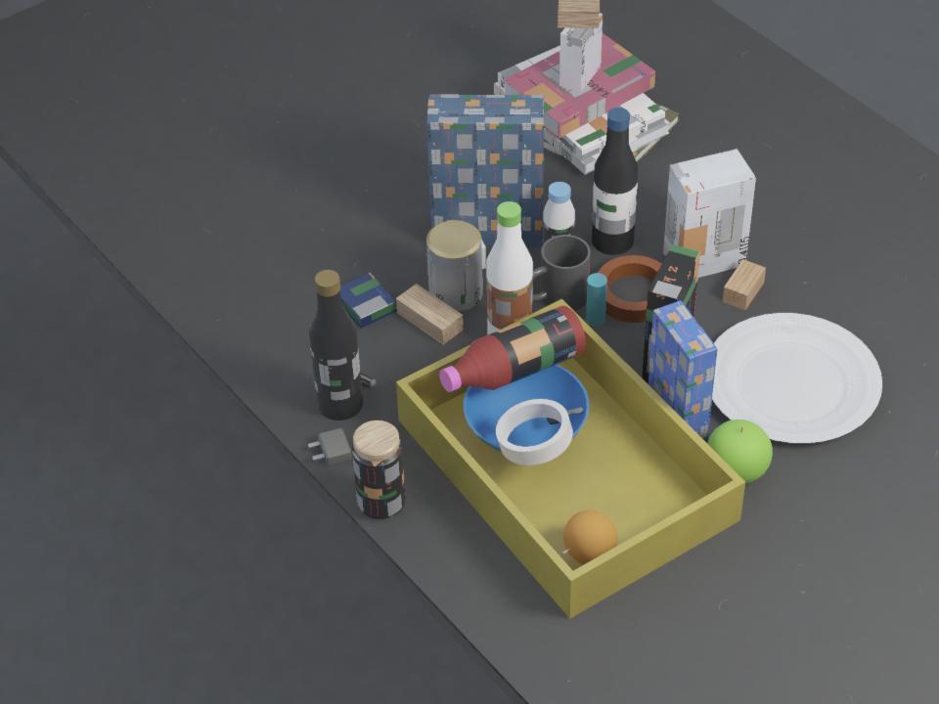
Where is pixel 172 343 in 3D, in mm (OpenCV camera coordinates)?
(-561, -16, 3620)

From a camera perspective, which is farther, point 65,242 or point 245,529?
point 65,242

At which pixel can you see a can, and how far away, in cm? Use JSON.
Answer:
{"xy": [455, 264], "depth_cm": 255.8}

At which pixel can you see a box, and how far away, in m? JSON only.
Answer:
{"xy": [486, 160], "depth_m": 2.597}

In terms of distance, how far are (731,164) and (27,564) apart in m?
1.443

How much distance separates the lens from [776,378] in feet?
8.292

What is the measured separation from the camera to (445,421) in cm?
248.9

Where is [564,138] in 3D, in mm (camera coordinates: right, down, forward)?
(139, -312, 2800)

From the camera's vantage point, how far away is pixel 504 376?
2.408 metres

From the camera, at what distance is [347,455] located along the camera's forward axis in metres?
2.442

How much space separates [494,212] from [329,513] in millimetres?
865

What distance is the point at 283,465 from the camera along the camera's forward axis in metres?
3.409

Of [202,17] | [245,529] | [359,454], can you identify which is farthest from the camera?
[245,529]

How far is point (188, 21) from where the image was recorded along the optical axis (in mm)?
3091

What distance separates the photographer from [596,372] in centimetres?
251.9

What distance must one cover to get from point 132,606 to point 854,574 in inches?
53.98

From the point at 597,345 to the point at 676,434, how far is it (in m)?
0.168

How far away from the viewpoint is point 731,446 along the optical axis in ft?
7.755

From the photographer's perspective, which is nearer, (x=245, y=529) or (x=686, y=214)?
(x=686, y=214)
